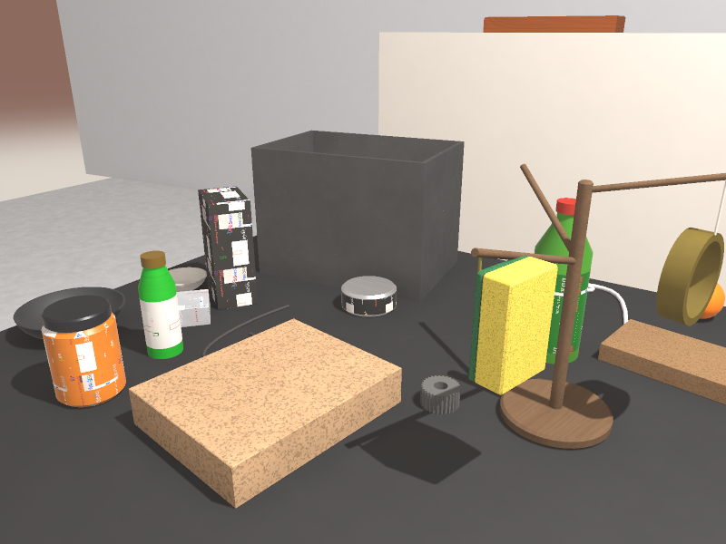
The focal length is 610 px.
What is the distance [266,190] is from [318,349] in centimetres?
38.1

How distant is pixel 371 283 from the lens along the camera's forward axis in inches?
37.18

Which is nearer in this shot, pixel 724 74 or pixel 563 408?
pixel 563 408

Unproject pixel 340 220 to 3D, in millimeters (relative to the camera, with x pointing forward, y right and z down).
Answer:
(973, -35, -82)

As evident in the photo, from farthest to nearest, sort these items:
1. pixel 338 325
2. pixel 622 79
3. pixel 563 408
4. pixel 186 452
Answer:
pixel 622 79 → pixel 338 325 → pixel 563 408 → pixel 186 452

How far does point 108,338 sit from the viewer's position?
687 mm

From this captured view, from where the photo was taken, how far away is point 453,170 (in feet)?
3.332

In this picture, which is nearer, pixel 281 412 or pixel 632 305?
pixel 281 412

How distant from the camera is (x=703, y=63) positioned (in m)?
1.147

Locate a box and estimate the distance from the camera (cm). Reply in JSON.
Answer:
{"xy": [229, 247], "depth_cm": 90.9}

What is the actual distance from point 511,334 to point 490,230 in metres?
1.039

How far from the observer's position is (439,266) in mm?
1031

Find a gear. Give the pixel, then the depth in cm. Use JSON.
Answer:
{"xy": [440, 394], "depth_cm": 67.8}

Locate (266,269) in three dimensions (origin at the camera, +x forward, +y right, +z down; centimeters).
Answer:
(107.2, -16.9, -0.4)

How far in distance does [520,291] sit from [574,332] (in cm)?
32.8

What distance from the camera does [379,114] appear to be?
157.9 centimetres

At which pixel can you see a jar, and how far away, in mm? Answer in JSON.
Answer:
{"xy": [83, 350], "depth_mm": 668}

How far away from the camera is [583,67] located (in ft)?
4.161

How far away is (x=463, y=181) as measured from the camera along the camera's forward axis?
1.504 metres

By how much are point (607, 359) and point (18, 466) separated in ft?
2.241
